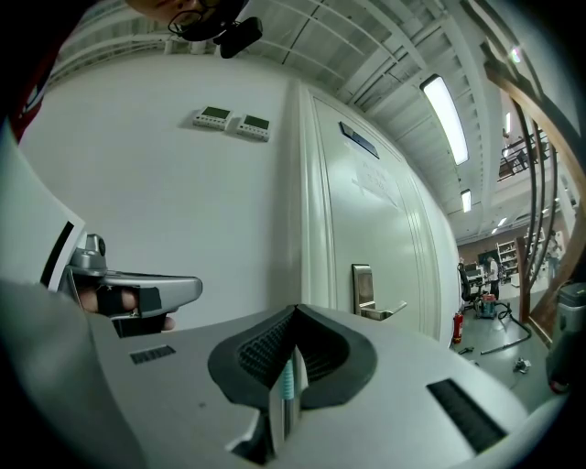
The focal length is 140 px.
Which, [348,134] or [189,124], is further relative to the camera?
[348,134]

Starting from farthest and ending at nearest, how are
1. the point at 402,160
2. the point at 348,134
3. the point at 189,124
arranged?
1. the point at 402,160
2. the point at 348,134
3. the point at 189,124

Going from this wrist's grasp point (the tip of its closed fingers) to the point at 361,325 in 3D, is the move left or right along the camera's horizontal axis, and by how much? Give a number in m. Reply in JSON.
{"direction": "right", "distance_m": 0.045}

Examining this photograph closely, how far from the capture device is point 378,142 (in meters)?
0.818

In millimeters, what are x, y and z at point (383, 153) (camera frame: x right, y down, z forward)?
(591, -555, 773)

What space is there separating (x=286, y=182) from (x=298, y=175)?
0.109ft

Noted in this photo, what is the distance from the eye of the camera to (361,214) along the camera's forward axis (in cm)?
42.3

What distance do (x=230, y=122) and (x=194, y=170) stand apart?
0.189 metres

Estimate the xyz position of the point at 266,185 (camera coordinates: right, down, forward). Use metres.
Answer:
(-0.064, -0.108, 0.289)

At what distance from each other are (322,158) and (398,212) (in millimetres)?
483

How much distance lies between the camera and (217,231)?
0.219 m

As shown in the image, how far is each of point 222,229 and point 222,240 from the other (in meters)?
0.020

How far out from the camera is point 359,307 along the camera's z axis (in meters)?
0.300

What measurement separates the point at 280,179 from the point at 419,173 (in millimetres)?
2338

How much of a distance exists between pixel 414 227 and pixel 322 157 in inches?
27.36

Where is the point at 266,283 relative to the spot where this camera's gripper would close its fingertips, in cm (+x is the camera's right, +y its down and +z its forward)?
(-4.4, 3.2, 12.7)

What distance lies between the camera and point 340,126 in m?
0.581

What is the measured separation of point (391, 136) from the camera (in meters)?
1.279

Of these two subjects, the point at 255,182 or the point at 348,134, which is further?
the point at 348,134

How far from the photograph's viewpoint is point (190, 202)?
208mm

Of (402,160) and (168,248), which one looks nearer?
(168,248)

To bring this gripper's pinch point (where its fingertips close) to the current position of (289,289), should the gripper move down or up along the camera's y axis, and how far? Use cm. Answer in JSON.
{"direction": "down", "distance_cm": 4.7}

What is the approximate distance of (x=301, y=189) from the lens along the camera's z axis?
286mm

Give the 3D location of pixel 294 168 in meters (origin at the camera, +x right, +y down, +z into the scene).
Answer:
(-0.004, -0.164, 0.321)

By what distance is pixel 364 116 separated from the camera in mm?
1004

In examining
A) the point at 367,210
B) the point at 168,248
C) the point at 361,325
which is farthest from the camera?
the point at 367,210

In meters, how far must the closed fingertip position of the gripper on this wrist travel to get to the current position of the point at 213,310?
0.156
